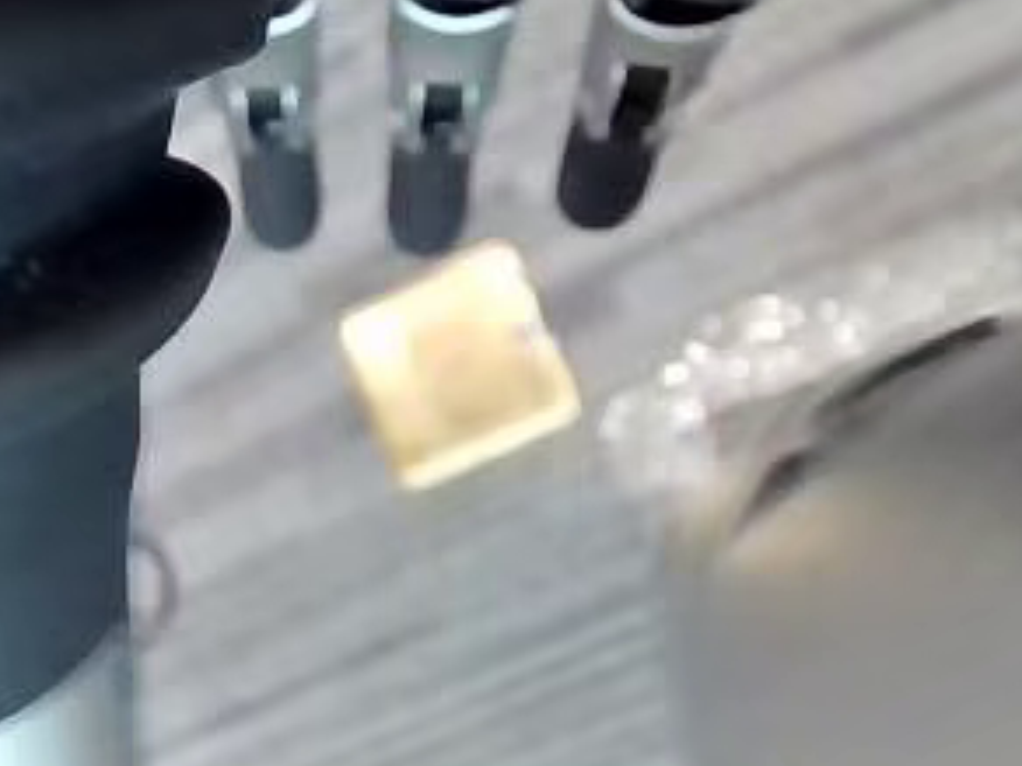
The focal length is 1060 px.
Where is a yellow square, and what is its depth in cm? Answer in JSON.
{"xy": [484, 372], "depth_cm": 61.1}
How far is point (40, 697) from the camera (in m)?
0.07
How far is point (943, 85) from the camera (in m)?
0.55
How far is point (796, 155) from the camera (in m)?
0.57
